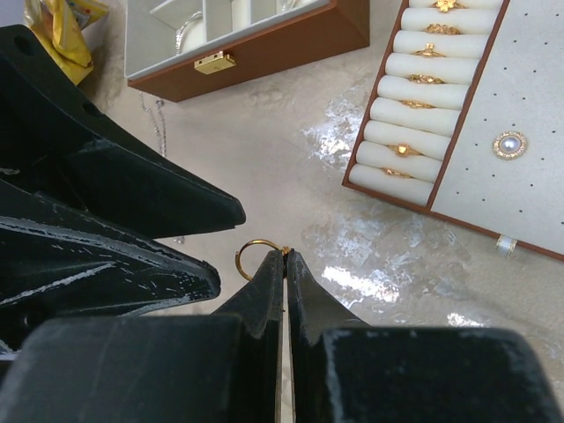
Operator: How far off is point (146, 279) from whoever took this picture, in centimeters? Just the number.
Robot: 12.1
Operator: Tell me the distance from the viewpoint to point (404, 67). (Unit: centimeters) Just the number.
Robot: 22.2
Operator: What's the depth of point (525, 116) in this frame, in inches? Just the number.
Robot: 7.2
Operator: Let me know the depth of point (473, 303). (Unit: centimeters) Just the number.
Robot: 21.6
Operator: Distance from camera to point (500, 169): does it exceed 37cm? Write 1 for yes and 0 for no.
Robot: 0
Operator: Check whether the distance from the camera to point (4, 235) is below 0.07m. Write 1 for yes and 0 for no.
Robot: 0
